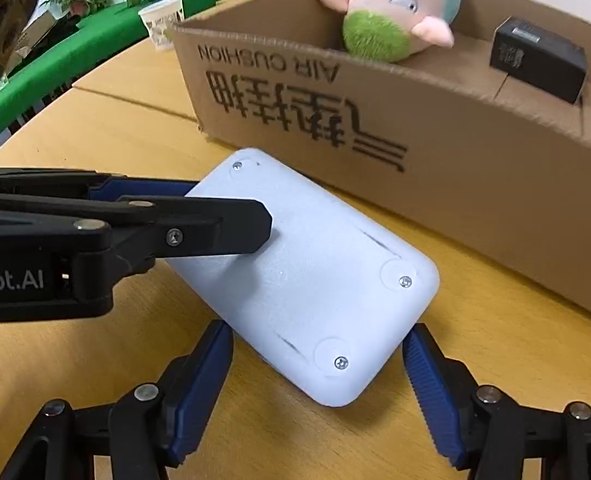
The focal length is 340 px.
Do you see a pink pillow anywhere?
No.
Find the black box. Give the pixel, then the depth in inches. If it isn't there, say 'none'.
<539, 60>, 9 in
